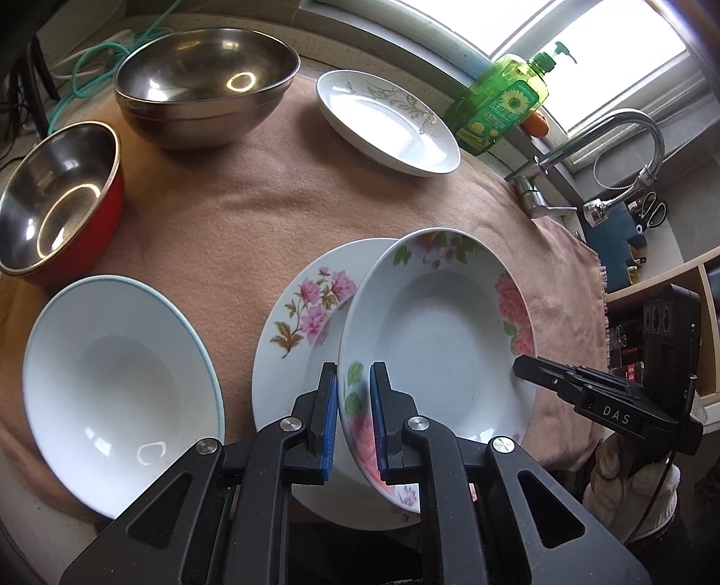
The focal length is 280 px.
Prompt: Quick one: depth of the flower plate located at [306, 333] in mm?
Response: approximately 151 mm

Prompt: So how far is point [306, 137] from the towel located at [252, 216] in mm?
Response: approximately 101 mm

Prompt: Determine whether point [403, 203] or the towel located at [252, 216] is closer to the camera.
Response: the towel located at [252, 216]

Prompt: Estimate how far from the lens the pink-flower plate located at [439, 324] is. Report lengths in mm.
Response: approximately 177 mm

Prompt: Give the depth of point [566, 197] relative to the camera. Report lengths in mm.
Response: approximately 527 mm

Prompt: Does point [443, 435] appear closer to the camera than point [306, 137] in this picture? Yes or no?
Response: yes

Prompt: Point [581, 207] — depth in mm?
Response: approximately 538 mm

